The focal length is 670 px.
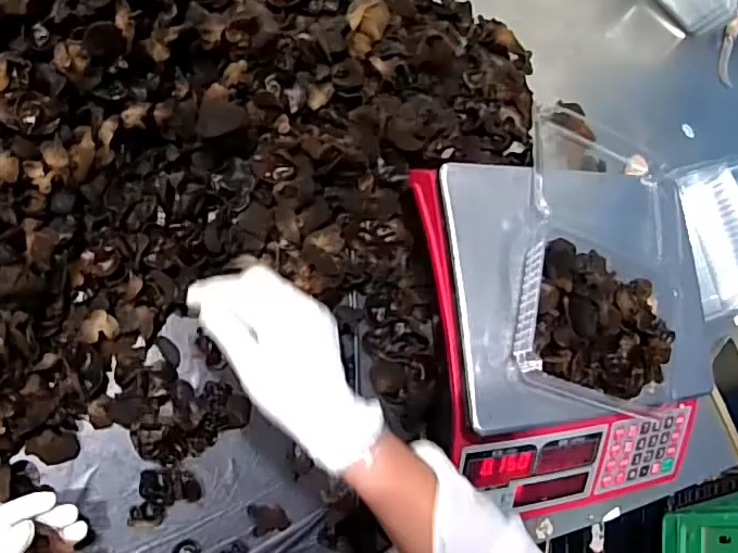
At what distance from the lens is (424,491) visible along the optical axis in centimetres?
41.0

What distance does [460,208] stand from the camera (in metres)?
0.545

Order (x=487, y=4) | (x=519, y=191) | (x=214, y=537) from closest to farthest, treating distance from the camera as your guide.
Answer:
(x=214, y=537)
(x=519, y=191)
(x=487, y=4)

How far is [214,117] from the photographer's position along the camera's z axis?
20.47 inches

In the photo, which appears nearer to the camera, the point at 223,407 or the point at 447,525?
the point at 447,525

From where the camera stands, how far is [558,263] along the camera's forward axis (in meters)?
0.534

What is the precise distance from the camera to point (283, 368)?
16.84 inches

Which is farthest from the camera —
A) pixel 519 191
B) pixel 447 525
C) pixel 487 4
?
pixel 487 4

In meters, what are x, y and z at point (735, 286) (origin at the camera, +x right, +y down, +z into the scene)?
(0.483, 0.017, 0.781)

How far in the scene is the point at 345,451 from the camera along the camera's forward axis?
417 millimetres

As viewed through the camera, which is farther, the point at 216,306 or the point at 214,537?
the point at 214,537

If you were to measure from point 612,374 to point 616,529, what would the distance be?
38.9 cm

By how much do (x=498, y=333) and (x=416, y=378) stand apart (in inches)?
4.04

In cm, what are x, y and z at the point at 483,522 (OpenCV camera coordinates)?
(7.8, 15.4, 40.3)

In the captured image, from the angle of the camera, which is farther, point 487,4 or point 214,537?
point 487,4

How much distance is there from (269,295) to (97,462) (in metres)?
0.208

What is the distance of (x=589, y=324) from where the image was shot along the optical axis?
0.517 metres

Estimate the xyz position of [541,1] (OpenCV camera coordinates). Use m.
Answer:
(0.243, -0.358, 0.824)

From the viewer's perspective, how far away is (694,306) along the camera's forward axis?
61.8cm

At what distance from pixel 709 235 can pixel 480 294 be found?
40.8 centimetres

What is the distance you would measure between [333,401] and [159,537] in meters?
0.198

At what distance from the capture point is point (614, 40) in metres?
0.878

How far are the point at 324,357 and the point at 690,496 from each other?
1.841 ft
